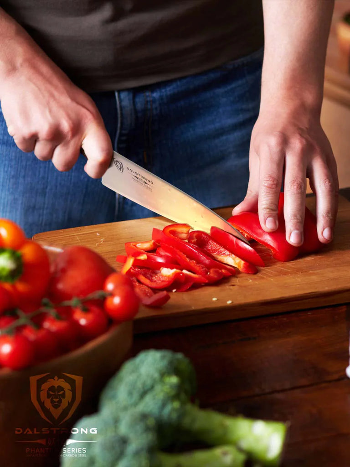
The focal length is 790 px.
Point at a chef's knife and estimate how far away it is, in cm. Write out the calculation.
Position in the image: (161, 195)
Endpoints: (108, 169), (246, 240)
Apparent span = √((246 - 108)² + (240 - 169)²) = 155 px
True span ≈ 19.0 cm
Distance = focal length · true span / apparent span = 790 · 19.0 / 155 = 96.8 cm
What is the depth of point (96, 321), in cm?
65.0
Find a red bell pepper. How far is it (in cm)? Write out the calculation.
Position in the image: (279, 234)
Endpoints: (228, 220), (322, 244)
Apparent span = √((322 - 228)² + (244 - 220)²) = 97 px
True span ≈ 11.5 cm
Distance = focal length · true span / apparent span = 790 · 11.5 / 97 = 93.7 cm
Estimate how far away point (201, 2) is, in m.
1.017
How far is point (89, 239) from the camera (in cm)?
98.7
